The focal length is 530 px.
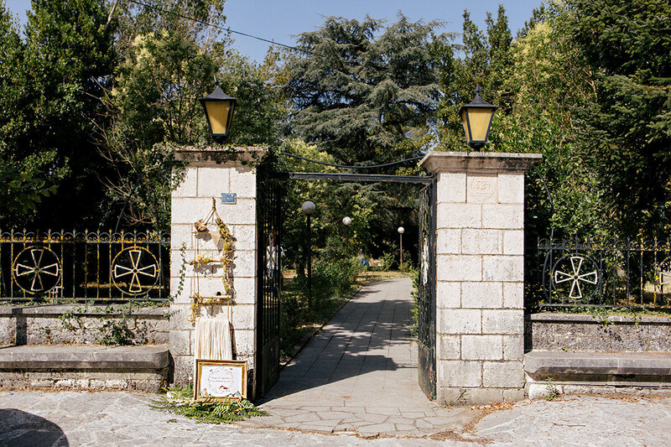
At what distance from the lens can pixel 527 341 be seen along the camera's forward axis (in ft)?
19.4

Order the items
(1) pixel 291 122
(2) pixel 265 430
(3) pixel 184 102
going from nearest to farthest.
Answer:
(2) pixel 265 430
(3) pixel 184 102
(1) pixel 291 122

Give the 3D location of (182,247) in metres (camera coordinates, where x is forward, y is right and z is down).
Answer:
(5.67, -1.65, 0.26)

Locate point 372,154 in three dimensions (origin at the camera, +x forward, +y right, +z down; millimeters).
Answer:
(29266, 2074, -3821)

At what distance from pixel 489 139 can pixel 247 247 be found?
14.9 feet

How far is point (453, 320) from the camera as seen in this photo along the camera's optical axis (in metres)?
5.69

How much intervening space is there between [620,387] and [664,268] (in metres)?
1.46

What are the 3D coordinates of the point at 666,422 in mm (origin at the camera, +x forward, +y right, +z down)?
(4898, 3077, 1849)

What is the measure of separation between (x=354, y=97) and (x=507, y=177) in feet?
82.5

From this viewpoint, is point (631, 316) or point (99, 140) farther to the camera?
point (99, 140)

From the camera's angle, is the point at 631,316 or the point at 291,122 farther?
the point at 291,122

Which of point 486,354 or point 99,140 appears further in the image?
point 99,140

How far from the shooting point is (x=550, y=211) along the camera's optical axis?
6715 mm

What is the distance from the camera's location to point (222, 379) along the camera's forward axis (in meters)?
5.49

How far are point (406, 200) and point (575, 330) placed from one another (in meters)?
24.9

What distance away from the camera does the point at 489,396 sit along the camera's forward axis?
570cm

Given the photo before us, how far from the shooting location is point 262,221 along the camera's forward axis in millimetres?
6062

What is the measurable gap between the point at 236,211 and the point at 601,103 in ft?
23.0

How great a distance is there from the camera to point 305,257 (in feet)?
64.6

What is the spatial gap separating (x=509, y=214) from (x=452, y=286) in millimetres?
1014

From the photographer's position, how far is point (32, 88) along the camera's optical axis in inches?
459

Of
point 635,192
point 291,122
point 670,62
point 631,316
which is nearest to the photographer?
point 631,316

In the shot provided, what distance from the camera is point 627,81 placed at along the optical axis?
7.70 metres
